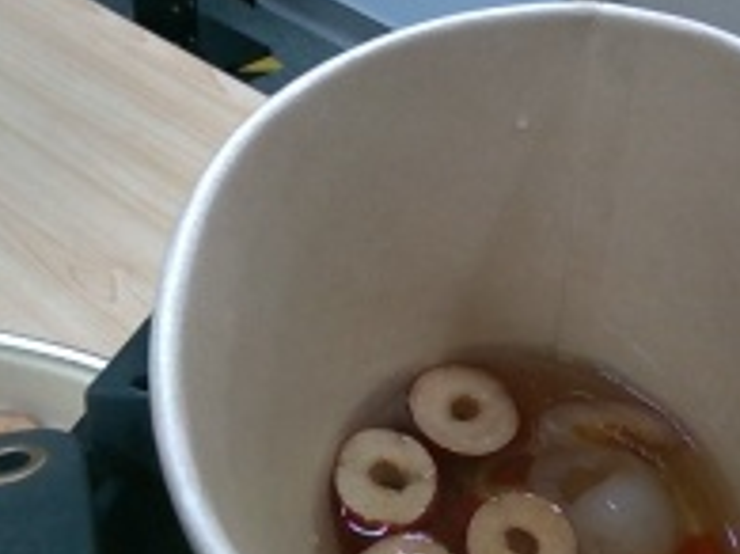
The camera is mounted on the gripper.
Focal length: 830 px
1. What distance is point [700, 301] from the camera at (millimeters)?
About 109 mm.
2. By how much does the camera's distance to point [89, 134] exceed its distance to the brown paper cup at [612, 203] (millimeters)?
About 391 mm.
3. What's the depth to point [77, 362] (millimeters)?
About 215 mm.
